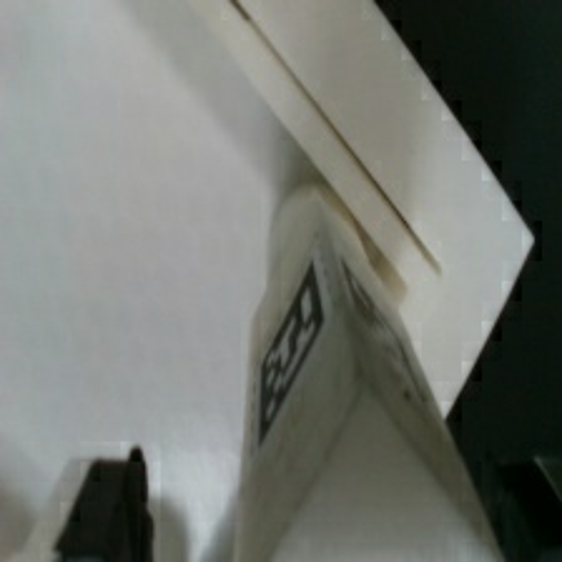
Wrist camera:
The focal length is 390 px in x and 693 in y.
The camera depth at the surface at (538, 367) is 157 mm.
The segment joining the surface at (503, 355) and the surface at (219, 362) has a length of 110 mm.
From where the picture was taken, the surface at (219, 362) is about 149 mm away.
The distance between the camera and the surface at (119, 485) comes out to 74 mm.
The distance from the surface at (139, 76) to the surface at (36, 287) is 58 mm.
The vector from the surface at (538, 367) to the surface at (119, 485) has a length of 154 mm.
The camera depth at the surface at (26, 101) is 131 mm.
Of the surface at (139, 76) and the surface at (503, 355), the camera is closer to the surface at (139, 76).
